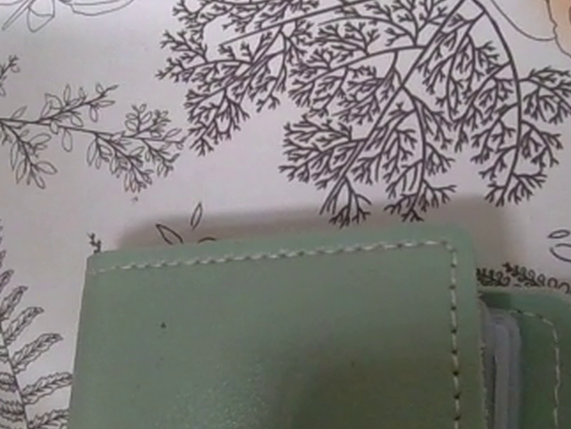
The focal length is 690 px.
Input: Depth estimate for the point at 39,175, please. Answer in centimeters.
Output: 14.9 cm from the camera.
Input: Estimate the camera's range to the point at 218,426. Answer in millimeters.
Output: Its depth is about 104 mm.
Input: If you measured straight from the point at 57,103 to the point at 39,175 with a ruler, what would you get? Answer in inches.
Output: My estimate is 0.7 in.
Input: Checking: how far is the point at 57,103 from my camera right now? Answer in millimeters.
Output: Maybe 152 mm.
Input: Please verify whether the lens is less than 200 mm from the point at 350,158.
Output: Yes
